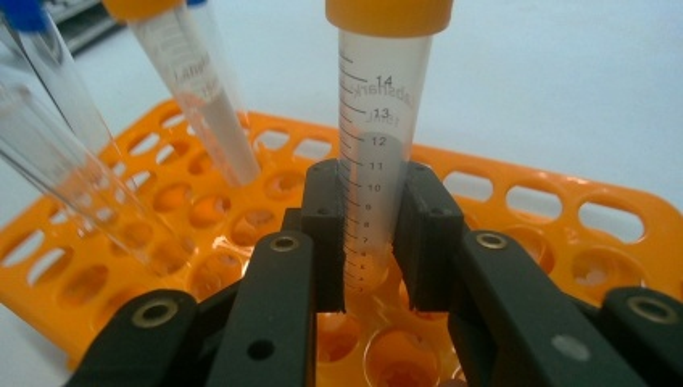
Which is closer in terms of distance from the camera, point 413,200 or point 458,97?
point 413,200

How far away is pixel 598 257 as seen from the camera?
0.105 metres

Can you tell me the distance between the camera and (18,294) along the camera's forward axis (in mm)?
126

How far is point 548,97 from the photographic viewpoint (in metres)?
0.227

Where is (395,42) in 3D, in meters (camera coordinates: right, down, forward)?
(0.010, -0.028, 0.064)

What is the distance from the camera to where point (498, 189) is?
126 mm

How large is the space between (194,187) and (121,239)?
0.034 meters

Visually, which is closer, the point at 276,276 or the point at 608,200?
the point at 276,276

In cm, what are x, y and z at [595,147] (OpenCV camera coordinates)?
(14.2, -2.6, 19.4)

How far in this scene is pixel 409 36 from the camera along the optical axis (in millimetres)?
61

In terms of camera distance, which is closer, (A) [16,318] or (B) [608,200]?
(B) [608,200]

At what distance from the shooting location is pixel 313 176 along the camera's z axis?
96mm

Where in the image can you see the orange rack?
[516,210]

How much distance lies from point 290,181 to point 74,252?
89 mm

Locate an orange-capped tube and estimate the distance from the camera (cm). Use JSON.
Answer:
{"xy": [379, 145], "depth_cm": 7.9}

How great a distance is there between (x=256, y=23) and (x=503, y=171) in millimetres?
329

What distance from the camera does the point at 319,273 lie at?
0.269 ft

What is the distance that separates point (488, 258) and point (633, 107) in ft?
0.699

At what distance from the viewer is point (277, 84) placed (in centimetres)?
28.4
